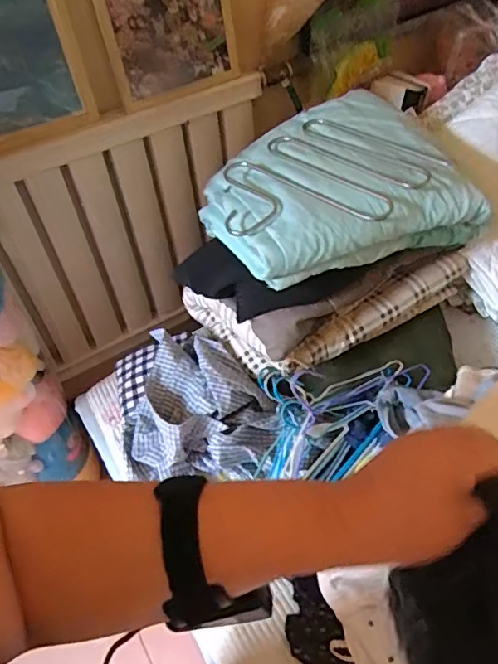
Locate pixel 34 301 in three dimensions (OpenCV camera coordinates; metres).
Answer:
(-0.530, -0.076, 1.241)

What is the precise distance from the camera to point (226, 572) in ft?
0.938

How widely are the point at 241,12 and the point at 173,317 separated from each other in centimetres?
79.7

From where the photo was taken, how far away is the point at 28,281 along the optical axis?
47.39 inches

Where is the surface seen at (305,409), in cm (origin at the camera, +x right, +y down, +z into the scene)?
(10.1, 13.7, 90.3)

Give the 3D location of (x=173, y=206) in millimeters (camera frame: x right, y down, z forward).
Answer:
(-201, -335, 1342)

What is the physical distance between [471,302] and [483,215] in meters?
0.379

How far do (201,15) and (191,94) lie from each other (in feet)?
0.545

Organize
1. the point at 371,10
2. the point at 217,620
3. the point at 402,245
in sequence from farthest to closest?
the point at 371,10
the point at 402,245
the point at 217,620

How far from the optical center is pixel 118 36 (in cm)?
102.3

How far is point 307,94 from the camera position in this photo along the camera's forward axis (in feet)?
4.453

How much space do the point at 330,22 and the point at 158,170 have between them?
55.1 cm

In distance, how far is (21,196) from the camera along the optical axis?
3.452 ft

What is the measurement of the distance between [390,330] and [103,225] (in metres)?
0.755

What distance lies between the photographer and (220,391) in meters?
0.914

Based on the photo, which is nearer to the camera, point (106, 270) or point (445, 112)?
point (445, 112)

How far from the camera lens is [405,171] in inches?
33.93

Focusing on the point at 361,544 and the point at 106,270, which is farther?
the point at 106,270

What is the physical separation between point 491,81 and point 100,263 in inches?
42.17

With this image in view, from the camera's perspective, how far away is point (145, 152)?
45.83 inches

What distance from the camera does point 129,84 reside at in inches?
41.89

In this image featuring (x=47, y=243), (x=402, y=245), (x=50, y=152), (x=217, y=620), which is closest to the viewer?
(x=217, y=620)

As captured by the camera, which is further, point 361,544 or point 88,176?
point 88,176
